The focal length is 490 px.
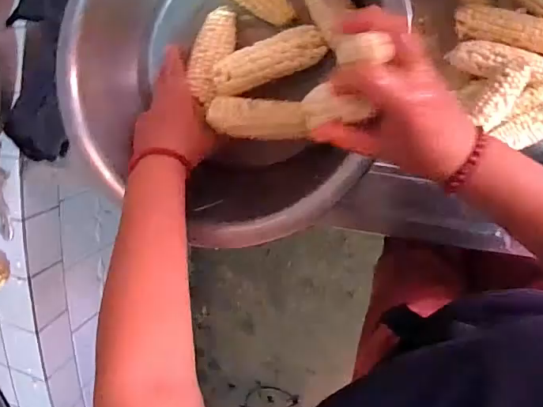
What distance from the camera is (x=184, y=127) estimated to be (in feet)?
1.630

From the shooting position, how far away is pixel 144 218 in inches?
16.81

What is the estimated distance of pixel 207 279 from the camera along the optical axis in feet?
4.822

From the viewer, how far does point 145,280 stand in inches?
15.42

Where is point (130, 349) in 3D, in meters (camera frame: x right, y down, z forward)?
(-0.112, 0.110, 0.355)

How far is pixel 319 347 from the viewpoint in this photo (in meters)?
1.434

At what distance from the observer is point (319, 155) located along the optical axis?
0.652 metres

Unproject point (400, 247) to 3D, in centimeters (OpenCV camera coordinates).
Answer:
(25.9, 8.9, 95.9)

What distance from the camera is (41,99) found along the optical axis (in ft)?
2.126

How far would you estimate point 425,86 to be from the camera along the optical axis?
330 millimetres

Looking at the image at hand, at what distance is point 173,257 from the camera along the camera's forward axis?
414 millimetres

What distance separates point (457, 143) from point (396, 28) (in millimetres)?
97

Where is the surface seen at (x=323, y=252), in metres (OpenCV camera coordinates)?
(0.151, 0.144, 1.426)
